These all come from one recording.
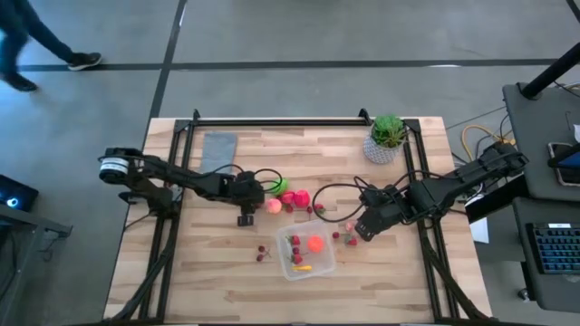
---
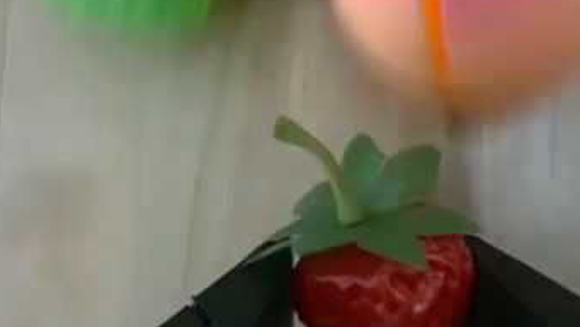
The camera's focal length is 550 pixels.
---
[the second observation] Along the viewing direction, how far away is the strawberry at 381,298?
8.5 cm
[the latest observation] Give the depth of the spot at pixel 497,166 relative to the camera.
11.0 cm
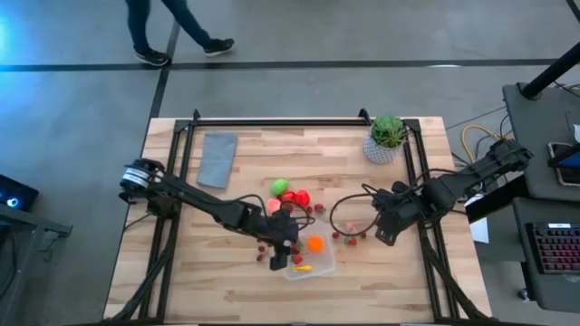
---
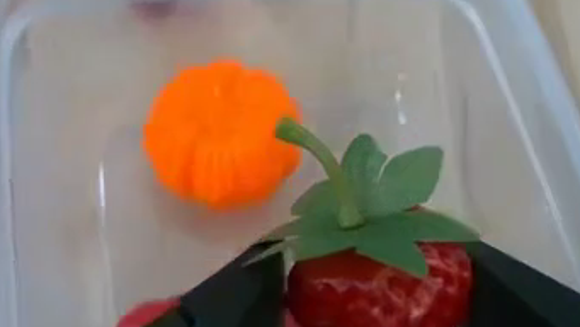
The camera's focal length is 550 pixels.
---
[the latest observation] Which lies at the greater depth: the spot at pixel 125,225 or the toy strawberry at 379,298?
the spot at pixel 125,225
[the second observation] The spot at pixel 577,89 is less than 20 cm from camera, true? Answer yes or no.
yes
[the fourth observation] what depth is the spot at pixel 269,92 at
17.9 cm
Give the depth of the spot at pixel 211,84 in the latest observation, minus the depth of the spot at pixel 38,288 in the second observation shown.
5.0 cm
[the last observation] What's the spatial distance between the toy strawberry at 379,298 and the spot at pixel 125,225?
13.1 cm
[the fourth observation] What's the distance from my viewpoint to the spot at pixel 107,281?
18.7 cm
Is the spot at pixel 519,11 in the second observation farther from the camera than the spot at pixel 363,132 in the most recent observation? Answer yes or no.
no
